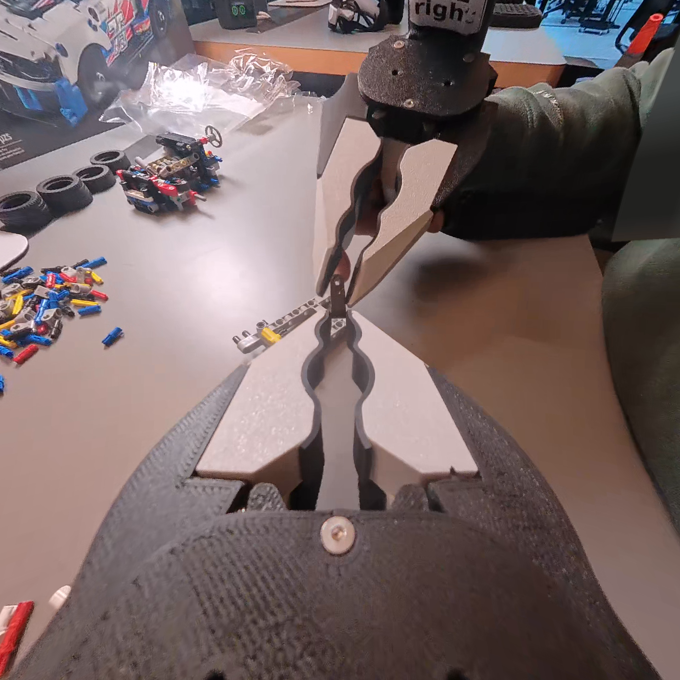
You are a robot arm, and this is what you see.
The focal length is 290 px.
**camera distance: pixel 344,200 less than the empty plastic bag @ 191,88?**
yes

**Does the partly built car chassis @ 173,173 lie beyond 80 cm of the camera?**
no

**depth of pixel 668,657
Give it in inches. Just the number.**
4.9

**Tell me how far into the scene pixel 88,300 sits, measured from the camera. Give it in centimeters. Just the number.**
24.4

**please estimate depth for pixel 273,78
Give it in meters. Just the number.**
0.474

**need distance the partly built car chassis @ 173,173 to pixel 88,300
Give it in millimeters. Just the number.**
173

